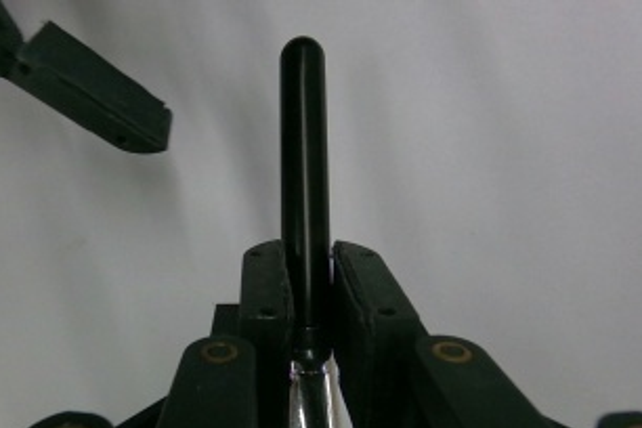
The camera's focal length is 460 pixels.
How long does the thin black rod located at (303,112) measure from end to end? [cm]
6.4 cm
